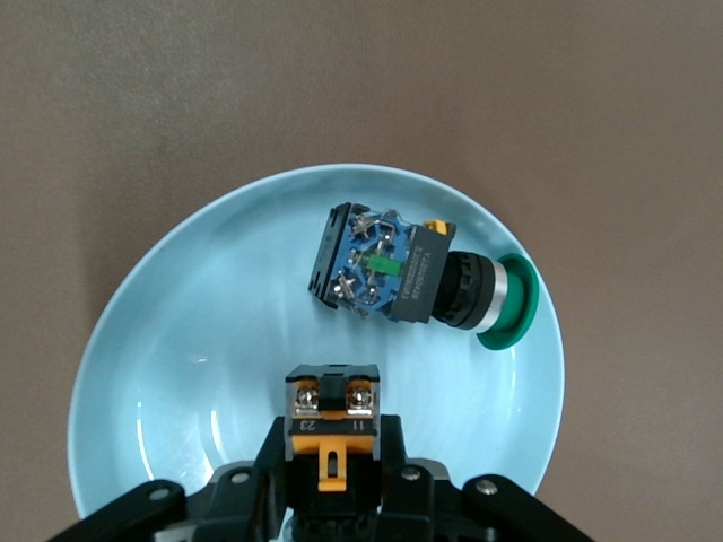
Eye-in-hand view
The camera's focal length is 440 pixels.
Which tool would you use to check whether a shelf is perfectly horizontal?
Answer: A spirit level
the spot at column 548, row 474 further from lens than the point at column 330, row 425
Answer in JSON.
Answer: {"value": true}
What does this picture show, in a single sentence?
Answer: It shows a green-button switch resting on a light blue plate, with a black gripper and an orange and black electrical component in front of it.
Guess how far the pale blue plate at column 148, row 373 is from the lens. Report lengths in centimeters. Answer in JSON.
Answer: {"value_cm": 15}
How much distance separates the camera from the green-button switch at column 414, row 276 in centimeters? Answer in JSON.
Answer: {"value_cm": 15}
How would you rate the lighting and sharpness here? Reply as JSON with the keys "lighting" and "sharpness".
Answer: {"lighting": "soft and fairly even, with some shiny reflections", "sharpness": "slightly soft but clear enough to make out the main objects"}
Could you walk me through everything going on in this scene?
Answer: A pale blue round plate sits on a plain brownish surface, and a switch with a green button and a blue and black body lies on it. At the bottom, a black gripper reaches in, with an orange and black electrical part with metal screws between its jaws.
